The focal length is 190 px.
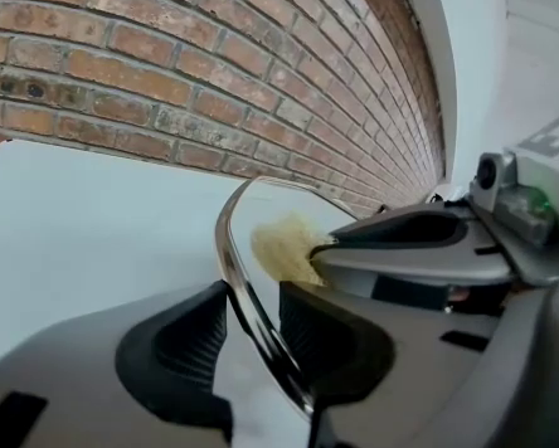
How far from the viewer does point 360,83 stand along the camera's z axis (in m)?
0.468

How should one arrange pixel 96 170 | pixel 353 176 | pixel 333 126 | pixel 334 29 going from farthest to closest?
pixel 353 176 > pixel 333 126 > pixel 334 29 > pixel 96 170

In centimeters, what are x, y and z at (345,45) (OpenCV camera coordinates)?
(18.9, -44.2, 35.5)

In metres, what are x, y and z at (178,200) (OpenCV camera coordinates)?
(-0.126, -0.026, 0.216)

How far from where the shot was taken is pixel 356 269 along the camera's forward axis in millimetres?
97

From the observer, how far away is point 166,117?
28.5cm

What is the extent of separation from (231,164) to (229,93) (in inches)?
6.74

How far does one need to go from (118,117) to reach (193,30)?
0.207 m

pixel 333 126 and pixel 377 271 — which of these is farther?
pixel 333 126

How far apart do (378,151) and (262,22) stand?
0.729m

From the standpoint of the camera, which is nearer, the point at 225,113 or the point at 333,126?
the point at 225,113

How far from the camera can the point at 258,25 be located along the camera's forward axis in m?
0.241

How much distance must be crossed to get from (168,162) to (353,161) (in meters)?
0.672

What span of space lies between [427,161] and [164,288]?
1.879 m

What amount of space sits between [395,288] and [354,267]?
23 millimetres

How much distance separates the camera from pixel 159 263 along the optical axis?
0.147m

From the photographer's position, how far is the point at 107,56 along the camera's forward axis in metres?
0.153

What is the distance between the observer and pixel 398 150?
2.962 feet

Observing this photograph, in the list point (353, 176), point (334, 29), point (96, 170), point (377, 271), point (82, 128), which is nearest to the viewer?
point (377, 271)

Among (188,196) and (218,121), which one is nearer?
(188,196)

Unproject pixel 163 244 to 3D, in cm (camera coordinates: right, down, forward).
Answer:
(-10.9, 2.3, 16.2)

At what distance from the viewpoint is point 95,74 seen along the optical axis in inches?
6.33

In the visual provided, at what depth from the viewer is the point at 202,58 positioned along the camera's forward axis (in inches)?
9.47
